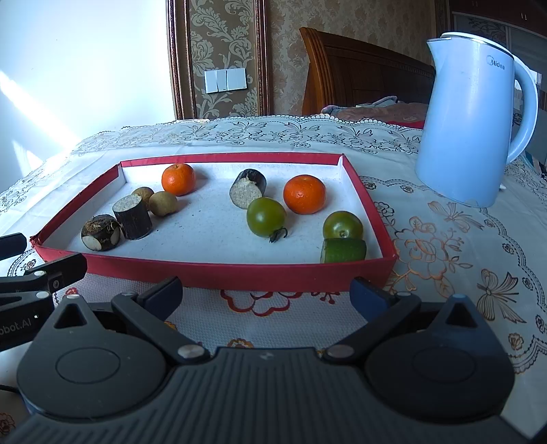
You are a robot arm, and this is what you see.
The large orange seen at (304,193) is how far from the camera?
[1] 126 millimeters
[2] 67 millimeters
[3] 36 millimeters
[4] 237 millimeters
[4]
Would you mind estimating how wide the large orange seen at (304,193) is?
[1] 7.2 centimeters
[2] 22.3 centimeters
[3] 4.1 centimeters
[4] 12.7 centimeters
[3]
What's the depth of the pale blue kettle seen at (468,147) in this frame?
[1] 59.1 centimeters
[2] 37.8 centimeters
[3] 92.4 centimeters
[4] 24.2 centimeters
[4]
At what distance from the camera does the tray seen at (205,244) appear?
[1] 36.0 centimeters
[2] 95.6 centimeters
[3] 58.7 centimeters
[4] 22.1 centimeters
[4]
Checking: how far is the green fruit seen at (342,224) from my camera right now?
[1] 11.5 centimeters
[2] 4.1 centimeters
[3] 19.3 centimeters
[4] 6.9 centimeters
[3]
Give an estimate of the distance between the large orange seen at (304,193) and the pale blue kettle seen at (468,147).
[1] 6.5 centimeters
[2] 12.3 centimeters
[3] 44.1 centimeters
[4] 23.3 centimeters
[4]
